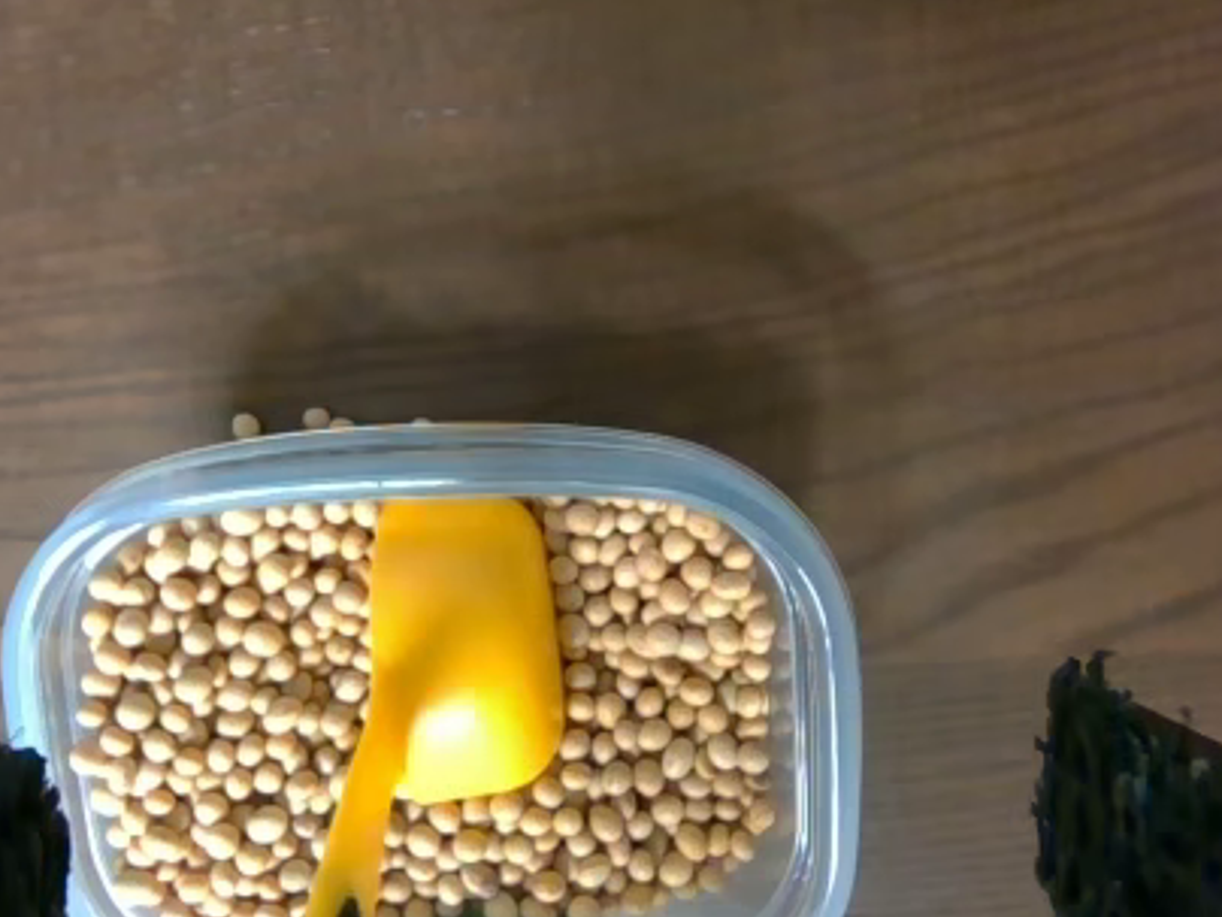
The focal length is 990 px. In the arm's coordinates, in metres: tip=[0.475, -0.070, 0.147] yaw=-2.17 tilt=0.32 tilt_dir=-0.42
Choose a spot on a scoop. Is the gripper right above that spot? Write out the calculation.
Scoop: at (467, 670)
Going straight down, the gripper lands at: (545, 567)
Offset right in the picture ≈ -0.014 m
Offset up in the picture ≈ -0.015 m
Picture right, in the arm's axes = (cos(yaw), sin(yaw)) = (cos(-2.17), sin(-2.17)) = (-0.564, -0.826)
Picture up, in the arm's axes = (-sin(yaw), cos(yaw)) = (0.826, -0.564)
Move = offset right × picture right + offset up × picture up = -0.014 × (-0.564, -0.826) + (-0.015) × (0.826, -0.564) = (-0.004, 0.020) m
Goal = tip + move = (0.475, -0.070) + (-0.004, 0.020) = (0.471, -0.050) m
Distance to move = √((-0.004)² + 0.020²) = 0.02040 m
Lined up (within 0.02 m)? 0.02040 ≥ 0.02, so no
